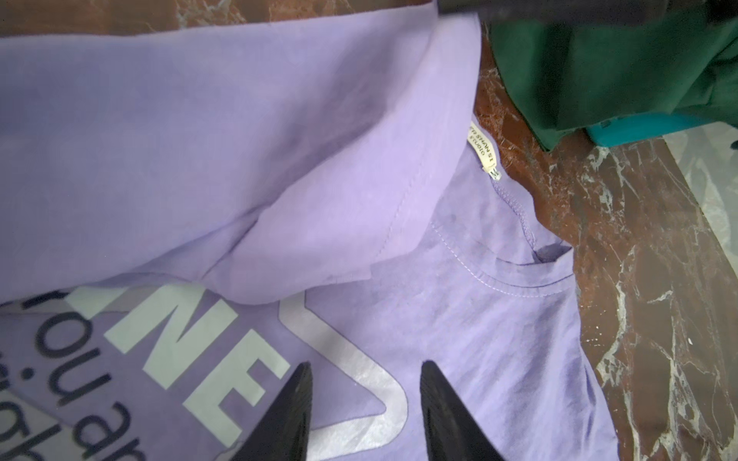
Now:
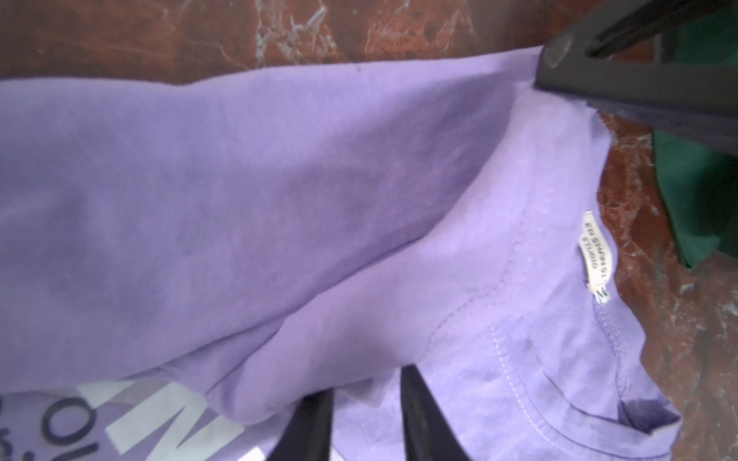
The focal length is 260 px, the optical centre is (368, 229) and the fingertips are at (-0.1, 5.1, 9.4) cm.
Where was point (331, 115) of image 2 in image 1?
[254, 59]
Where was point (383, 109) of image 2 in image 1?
[296, 53]
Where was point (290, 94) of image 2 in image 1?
[217, 44]
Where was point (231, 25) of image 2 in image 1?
[153, 8]
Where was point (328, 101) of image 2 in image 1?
[250, 49]
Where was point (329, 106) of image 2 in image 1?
[251, 52]
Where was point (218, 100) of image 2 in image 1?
[162, 47]
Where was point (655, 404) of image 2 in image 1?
[555, 246]
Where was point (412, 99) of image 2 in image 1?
[315, 45]
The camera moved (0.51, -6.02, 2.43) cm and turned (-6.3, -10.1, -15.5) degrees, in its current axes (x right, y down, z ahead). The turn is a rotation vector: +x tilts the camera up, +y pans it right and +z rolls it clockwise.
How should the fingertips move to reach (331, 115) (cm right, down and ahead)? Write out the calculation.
Same point in image 1: (254, 59)
Lens distortion: small
Without the rotation = (254, 59) rotated by (6.3, 10.1, 15.5) degrees = (352, 4)
Parallax in y = 4 - 115 = -111 px
Pixels from centre = 4 - 229 = -225 px
Depth = (focal length * move down - pixels from centre * move ahead) / parallax = (260 * (-6.02) - (-225) * 2.43) / (-111) = (-1565.2 - (-546.75)) / (-111) = -1018.45 / (-111) = 9.2 cm
Right of the camera ~ -1.3 cm
Down from the camera ~ -3.8 cm
From the fingertips = (right, down, depth) - fingertips = (-1.3, -3.8, 9.2) - (-0.1, 5.1, 9.4) = (-1.2, -8.9, -0.2) cm
Would the fingertips close on that exact spot? no
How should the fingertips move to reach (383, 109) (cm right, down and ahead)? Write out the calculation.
Same point in image 1: (296, 53)
Lens distortion: small
Without the rotation = (296, 53) rotated by (6.3, 10.1, 15.5) degrees = (395, 4)
Parallax in y = 4 - 109 = -105 px
Pixels from centre = 4 - 229 = -225 px
Depth = (focal length * move down - pixels from centre * move ahead) / parallax = (260 * (-6.02) - (-225) * 2.43) / (-105) = (-1565.2 - (-546.75)) / (-105) = -1018.45 / (-105) = 9.7 cm
Right of the camera ~ 0.6 cm
Down from the camera ~ -4.2 cm
From the fingertips = (right, down, depth) - fingertips = (0.6, -4.2, 9.7) - (-0.1, 5.1, 9.4) = (0.7, -9.3, 0.3) cm
Would the fingertips close on that exact spot? no
